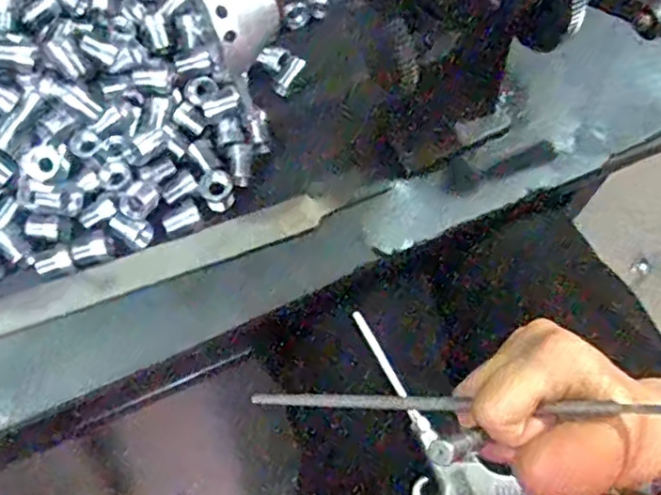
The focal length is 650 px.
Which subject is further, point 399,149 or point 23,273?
point 399,149

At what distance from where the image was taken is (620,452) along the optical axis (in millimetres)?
260

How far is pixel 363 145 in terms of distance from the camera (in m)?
0.46

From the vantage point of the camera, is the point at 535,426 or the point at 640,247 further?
the point at 640,247

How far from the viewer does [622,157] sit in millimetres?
463

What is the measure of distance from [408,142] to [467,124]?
4.3cm

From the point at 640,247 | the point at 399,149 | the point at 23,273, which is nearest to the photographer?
the point at 23,273

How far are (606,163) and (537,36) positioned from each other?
102 millimetres

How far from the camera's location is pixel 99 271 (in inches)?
16.01

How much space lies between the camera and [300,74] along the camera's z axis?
45.9 centimetres

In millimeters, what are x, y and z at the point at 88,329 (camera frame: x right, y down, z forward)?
(-155, 53, 411)

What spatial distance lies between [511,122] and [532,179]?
4.2cm

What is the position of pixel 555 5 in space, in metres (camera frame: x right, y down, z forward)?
(0.149, -0.161, 0.445)

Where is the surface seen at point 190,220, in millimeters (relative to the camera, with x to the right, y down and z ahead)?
(-90, -17, 416)

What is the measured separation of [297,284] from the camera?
43.2 centimetres

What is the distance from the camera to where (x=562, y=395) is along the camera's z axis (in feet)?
0.88

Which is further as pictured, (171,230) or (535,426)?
(171,230)

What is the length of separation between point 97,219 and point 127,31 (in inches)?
5.31

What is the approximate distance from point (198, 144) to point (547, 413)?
27.7 centimetres

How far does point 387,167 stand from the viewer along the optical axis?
0.45m

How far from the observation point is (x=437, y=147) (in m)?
0.45

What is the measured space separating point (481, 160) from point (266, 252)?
0.532ft

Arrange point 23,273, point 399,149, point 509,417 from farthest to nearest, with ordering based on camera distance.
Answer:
point 399,149
point 23,273
point 509,417
